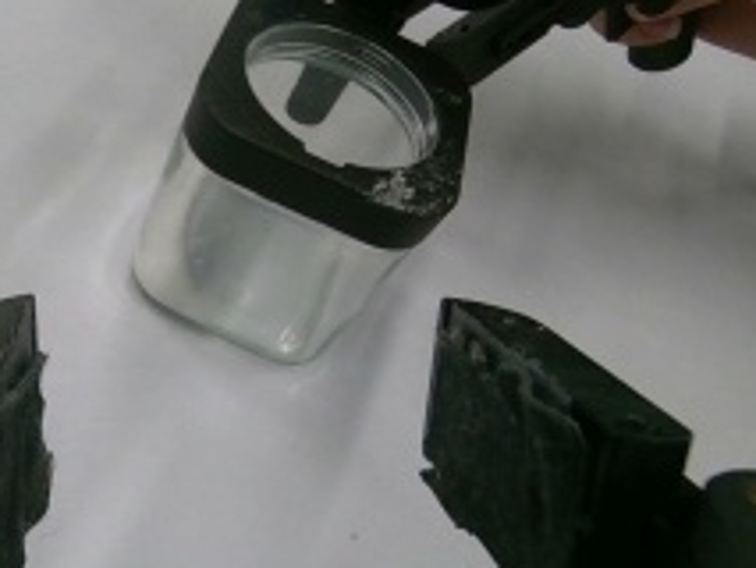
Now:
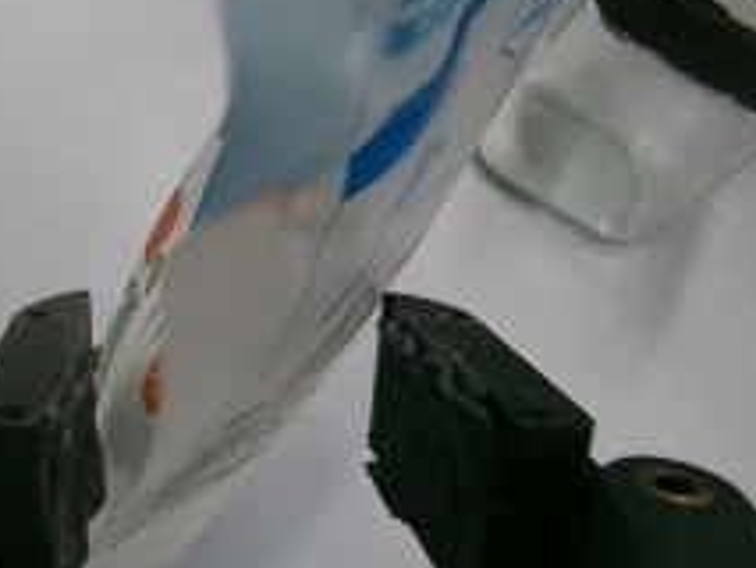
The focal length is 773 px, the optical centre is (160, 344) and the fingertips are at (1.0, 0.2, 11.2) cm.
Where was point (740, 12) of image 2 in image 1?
[343, 132]
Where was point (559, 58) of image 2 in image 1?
[187, 188]
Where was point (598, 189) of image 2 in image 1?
[282, 296]
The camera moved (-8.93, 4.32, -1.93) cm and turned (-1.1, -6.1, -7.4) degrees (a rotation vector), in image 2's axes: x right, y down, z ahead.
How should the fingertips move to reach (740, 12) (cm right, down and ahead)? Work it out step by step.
In image 1: (343, 132)
Lens distortion: small
Without the rotation = (343, 132) rotated by (1.1, 6.1, 7.4) degrees = (462, 140)
Shift in x = 462 - 740 = -278 px
Pixels from centre = 462 - 160 = 302 px
Depth = (focal length * move right - pixels from centre * move ahead) / shift = (773 * (-8.93) - 302 * (-1.93)) / (-278) = (-6902.89 - (-582.86)) / (-278) = -6320.03 / (-278) = 22.7 cm
Right of the camera ≈ 17.2 cm
Down from the camera ≈ -9.9 cm
Offset = (right, down, depth) - fingertips = (17.2, -9.9, 22.7) - (1.0, 0.2, 11.2) = (16.2, -10.1, 11.5) cm
Would closing now pinch that exact spot? no
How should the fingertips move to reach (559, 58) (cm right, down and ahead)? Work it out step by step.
In image 1: (187, 188)
Lens distortion: small
Without the rotation = (187, 188) rotated by (1.1, 6.1, 7.4) degrees = (291, 181)
Shift in x = 291 - 559 = -268 px
Pixels from centre = 291 - 160 = 131 px
Depth = (focal length * move right - pixels from centre * move ahead) / shift = (773 * (-8.93) - 131 * (-1.93)) / (-268) = (-6902.89 - (-252.83)) / (-268) = -6650.06 / (-268) = 24.8 cm
Right of the camera ≈ 12.9 cm
Down from the camera ≈ -9.3 cm
Offset = (right, down, depth) - fingertips = (12.9, -9.3, 24.8) - (1.0, 0.2, 11.2) = (11.9, -9.5, 13.6) cm
Would closing now pinch that exact spot? no
